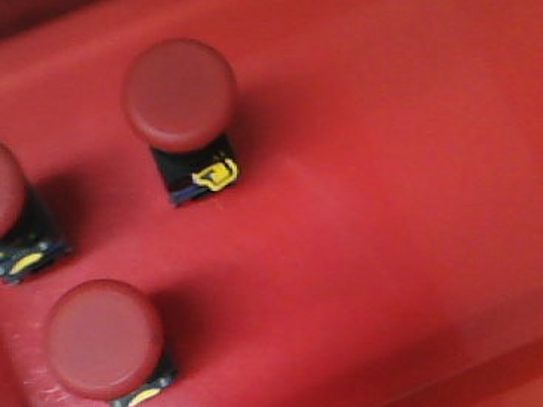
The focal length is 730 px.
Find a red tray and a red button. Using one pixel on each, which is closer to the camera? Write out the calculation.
Red tray: at (435, 259), depth ≈ 30.3 cm
Red button: at (179, 96), depth ≈ 23.7 cm
Compare the depths: 23.7 < 30.3
Closer: red button
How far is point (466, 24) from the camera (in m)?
0.317
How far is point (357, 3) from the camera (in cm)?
31.9
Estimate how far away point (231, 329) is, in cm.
30.0
